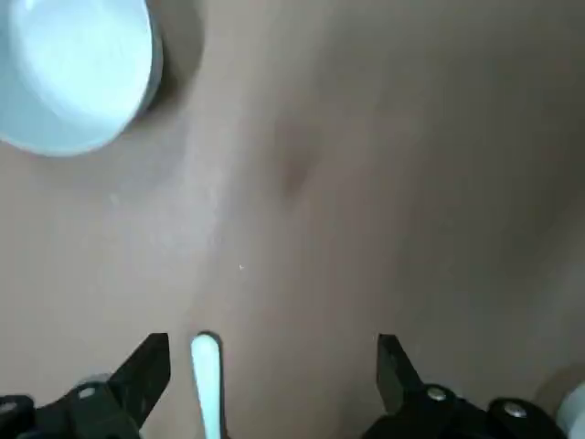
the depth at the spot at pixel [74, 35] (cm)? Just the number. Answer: 21.4
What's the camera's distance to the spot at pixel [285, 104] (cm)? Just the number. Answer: 22.5
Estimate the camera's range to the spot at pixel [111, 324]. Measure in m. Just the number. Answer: 0.276
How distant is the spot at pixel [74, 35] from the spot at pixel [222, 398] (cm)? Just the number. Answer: 28.1
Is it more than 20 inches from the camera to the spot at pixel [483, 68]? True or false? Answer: false
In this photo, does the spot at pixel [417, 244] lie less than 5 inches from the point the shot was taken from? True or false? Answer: false
